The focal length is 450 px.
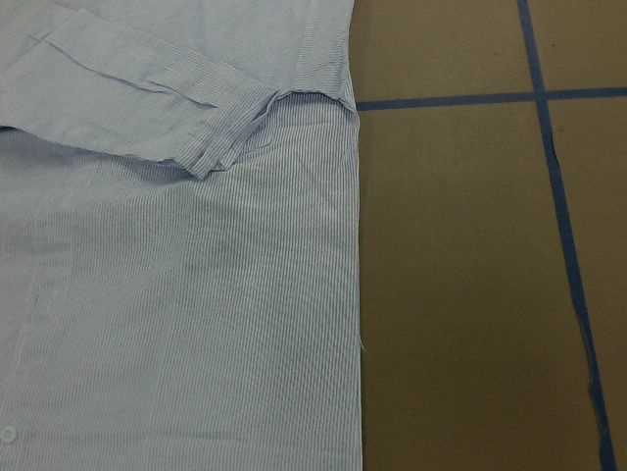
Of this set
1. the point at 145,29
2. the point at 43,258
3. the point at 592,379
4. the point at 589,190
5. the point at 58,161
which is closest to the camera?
the point at 592,379

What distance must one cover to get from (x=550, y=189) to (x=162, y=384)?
13.86 inches

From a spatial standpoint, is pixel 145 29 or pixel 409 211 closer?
pixel 409 211

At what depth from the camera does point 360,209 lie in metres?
0.39

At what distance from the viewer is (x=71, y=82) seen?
1.556 feet

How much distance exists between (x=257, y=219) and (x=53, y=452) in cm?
23.9

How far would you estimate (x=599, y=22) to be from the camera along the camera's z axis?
0.43 m

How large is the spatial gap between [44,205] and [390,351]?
33.6 cm

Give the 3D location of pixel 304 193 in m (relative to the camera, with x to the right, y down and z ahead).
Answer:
(-0.009, -0.035, 0.399)

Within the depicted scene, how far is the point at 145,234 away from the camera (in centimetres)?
39.8

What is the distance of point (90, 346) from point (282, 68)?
30.8 cm

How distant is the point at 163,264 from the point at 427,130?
0.863 feet

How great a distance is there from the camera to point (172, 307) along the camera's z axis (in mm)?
375

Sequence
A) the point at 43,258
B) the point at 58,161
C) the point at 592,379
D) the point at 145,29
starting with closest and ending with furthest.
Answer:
1. the point at 592,379
2. the point at 43,258
3. the point at 58,161
4. the point at 145,29

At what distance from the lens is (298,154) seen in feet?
1.35

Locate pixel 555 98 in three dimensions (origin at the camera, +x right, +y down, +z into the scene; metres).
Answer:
(0.218, -0.122, 0.409)

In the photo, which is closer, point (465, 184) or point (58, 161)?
point (465, 184)

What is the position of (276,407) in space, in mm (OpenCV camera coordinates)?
(-28, 130, 338)

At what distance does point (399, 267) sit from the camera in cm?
36.9

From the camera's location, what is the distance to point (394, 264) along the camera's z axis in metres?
0.37

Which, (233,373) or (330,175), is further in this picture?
(330,175)

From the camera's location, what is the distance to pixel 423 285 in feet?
1.19

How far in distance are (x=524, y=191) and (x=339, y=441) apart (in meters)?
0.25
